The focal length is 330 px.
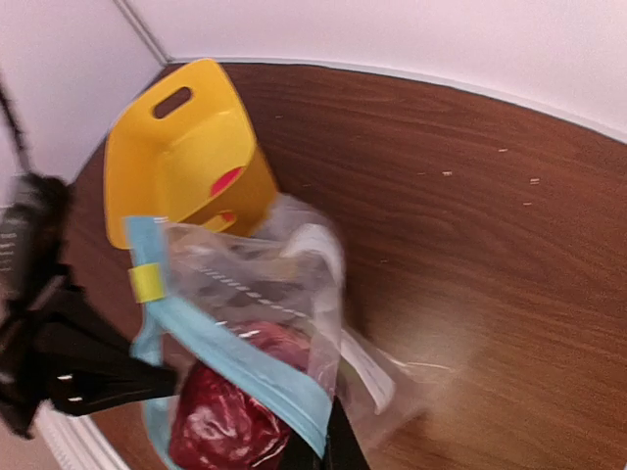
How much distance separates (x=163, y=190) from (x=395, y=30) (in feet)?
1.476

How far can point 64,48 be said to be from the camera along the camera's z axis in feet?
1.809

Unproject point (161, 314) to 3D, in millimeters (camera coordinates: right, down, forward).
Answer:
(-62, 32, 119)

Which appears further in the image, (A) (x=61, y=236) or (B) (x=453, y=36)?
(B) (x=453, y=36)

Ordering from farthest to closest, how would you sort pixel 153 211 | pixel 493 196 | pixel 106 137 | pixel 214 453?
pixel 106 137 > pixel 153 211 > pixel 493 196 > pixel 214 453

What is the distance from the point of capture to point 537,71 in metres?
0.357

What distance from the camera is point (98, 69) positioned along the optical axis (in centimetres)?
65.6

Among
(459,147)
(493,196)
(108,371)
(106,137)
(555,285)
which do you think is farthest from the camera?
(106,137)

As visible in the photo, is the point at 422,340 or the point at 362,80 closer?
the point at 422,340

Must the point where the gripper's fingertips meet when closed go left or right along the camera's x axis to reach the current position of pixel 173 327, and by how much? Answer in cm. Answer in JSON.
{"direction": "left", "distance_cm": 5.6}

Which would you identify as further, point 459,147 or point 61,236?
point 459,147

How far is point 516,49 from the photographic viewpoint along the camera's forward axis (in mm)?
350

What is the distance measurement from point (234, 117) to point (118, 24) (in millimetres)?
534

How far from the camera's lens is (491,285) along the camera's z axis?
0.309 meters

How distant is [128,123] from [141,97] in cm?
4.9

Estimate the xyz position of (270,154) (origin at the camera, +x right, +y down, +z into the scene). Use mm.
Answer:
(-70, -116, 476)

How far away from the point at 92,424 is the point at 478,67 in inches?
30.87

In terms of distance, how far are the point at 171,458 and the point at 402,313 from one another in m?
0.260

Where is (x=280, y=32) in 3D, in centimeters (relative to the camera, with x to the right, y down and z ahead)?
(-7.2, -38.0, 55.1)

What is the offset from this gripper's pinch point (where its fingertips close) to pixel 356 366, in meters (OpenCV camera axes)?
(0.036, 0.078, 0.220)

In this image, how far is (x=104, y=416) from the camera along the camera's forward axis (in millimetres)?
361

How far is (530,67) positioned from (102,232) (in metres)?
0.752

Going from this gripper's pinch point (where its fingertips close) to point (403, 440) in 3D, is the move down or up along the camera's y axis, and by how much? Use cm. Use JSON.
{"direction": "down", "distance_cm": 14.3}

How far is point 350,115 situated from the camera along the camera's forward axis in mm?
469

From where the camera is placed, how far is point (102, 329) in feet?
0.490

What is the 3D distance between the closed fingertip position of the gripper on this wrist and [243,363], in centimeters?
2.9

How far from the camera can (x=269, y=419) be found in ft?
0.343
